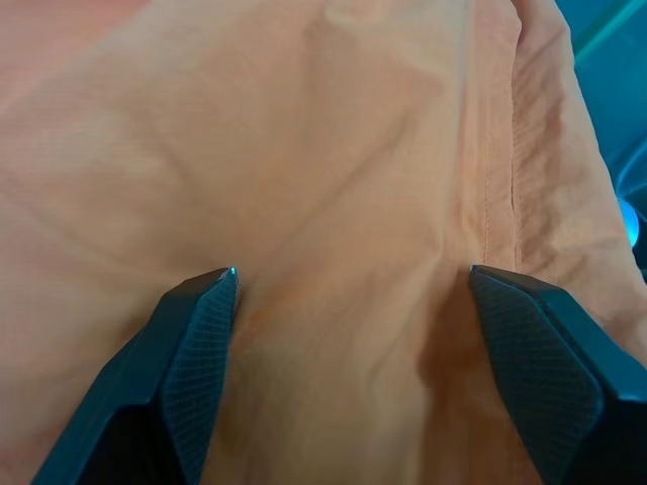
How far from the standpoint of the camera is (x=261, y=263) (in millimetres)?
95

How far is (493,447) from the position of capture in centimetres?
8.5

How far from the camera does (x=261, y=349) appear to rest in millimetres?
85

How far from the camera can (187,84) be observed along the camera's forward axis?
10.6 cm

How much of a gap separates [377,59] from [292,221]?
5.5cm

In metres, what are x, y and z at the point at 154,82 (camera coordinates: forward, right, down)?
(0.104, -0.045, -0.043)

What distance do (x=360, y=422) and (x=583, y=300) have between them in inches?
2.53

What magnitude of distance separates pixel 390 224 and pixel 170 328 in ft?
0.185

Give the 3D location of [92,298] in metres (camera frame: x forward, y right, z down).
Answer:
(0.088, -0.052, 0.012)

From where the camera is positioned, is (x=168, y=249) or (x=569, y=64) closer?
(x=168, y=249)

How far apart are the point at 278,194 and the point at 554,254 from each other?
0.244 ft

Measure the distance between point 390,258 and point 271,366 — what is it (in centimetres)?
3.7

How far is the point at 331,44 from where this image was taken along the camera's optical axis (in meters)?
0.113

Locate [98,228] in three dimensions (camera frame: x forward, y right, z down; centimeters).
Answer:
(9.3, -5.3, -0.4)

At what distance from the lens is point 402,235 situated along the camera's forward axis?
3.90 inches

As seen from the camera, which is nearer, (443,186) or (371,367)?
(371,367)

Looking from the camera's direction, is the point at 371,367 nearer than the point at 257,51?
Yes

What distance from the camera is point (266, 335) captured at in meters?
0.086

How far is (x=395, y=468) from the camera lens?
7.9 cm

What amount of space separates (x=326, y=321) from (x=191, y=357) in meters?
0.029

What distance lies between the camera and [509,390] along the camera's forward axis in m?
0.081
